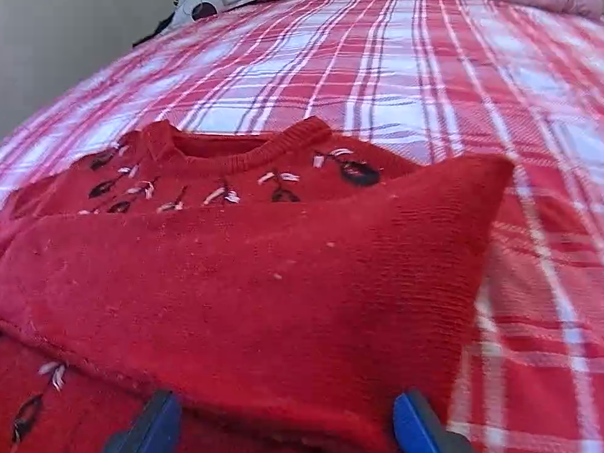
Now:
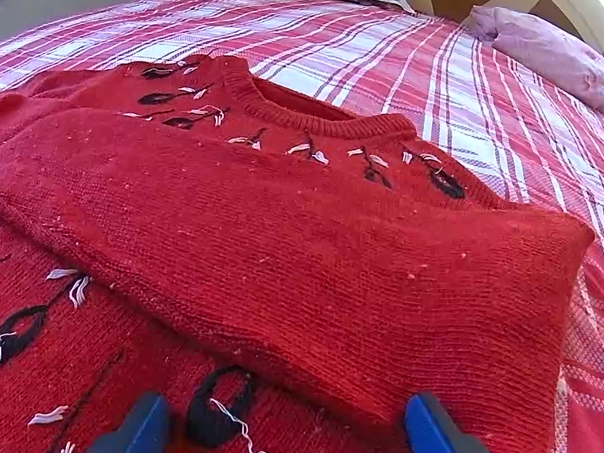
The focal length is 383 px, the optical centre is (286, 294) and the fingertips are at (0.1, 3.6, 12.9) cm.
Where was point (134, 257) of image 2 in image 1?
[82, 340]
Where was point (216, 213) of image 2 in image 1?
[134, 283]
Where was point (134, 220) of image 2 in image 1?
[81, 309]
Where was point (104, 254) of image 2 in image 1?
[62, 342]
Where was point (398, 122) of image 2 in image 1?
[308, 128]
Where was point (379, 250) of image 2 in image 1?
[256, 266]
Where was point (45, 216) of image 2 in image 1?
[25, 324]
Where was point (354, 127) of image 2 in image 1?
[265, 151]
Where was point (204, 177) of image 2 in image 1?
[127, 255]
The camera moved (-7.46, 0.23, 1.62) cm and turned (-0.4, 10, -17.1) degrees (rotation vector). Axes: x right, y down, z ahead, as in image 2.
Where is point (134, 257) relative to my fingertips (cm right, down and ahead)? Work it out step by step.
In image 1: (82, 340)
Lens distortion: too large to triangulate
Depth by eye ≈ 13.6 cm
Right of the camera ≈ -5.7 cm
Down from the camera ≈ -1.4 cm
From the fingertips = (right, down, depth) - fingertips = (-5.7, -1.4, 13.6) - (0.1, 3.6, 12.9) = (-5.8, -5.0, 0.7) cm
Is that point where the fingertips would close? no
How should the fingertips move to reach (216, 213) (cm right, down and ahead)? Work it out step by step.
In image 1: (134, 283)
Lens distortion: small
With the camera's turn undone = (134, 283) rotated by (0.4, -10, 17.1) degrees = (63, 221)
Parallax in x = 63 - 216 = -153 px
Pixels from centre = 63 - 286 = -223 px
Depth = (focal length · move right - pixels from centre · move ahead) / parallax = (383 · (-7.46) - (-223) · 1.62) / (-153) = (-2857.18 - (-361.26)) / (-153) = -2495.92 / (-153) = 16.3 cm
Right of the camera ≈ -3.1 cm
Down from the camera ≈ -3.6 cm
From the fingertips = (right, down, depth) - fingertips = (-3.1, -3.6, 16.3) - (0.1, 3.6, 12.9) = (-3.2, -7.2, 3.4) cm
Is that point where the fingertips would close? no
